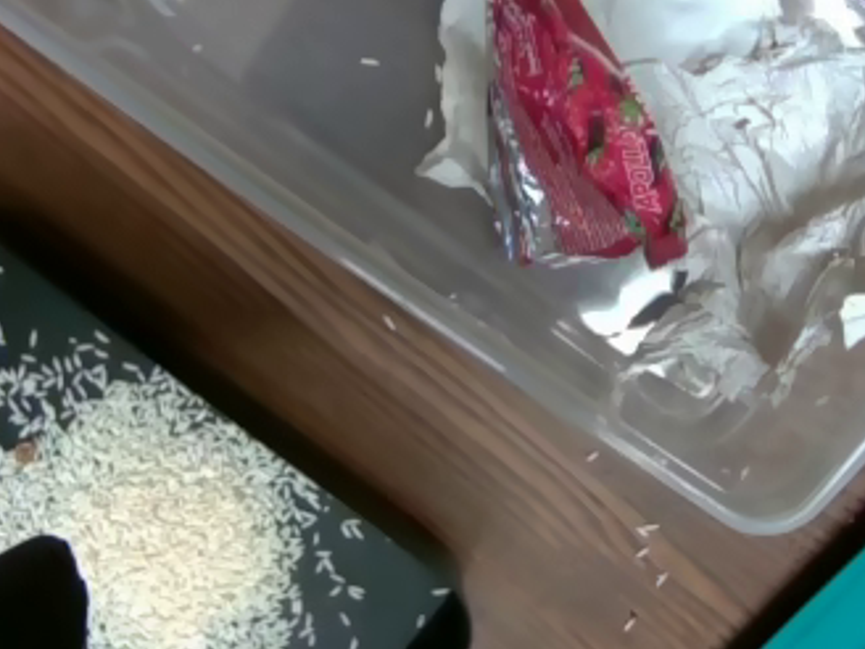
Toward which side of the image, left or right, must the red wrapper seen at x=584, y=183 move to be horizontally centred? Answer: Left.
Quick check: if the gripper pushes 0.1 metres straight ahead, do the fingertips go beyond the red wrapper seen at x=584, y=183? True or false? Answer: False.
